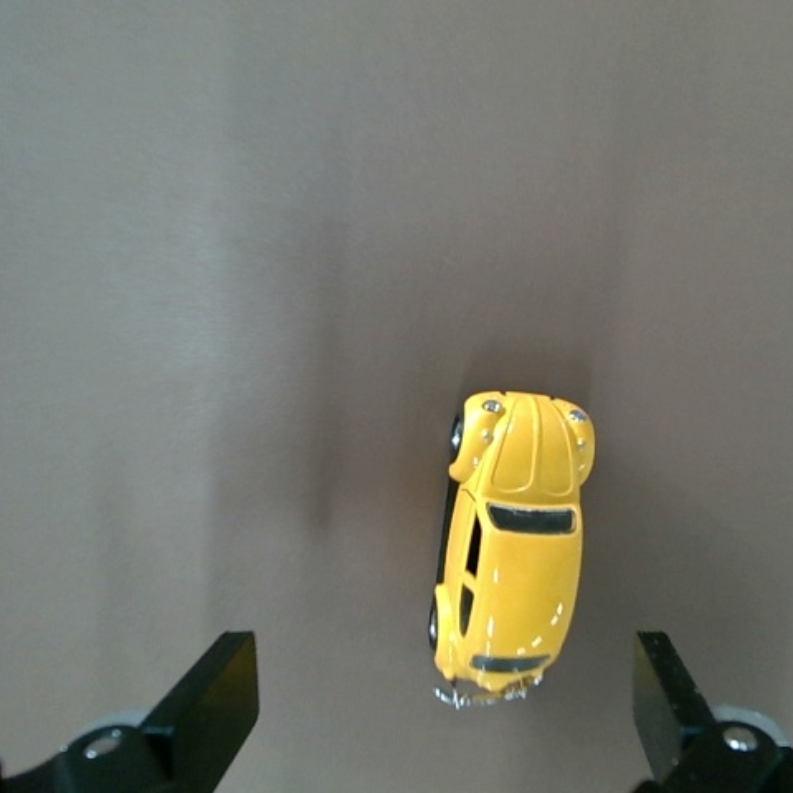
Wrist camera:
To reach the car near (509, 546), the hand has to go right.
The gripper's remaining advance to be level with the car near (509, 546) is 3.7 centimeters.
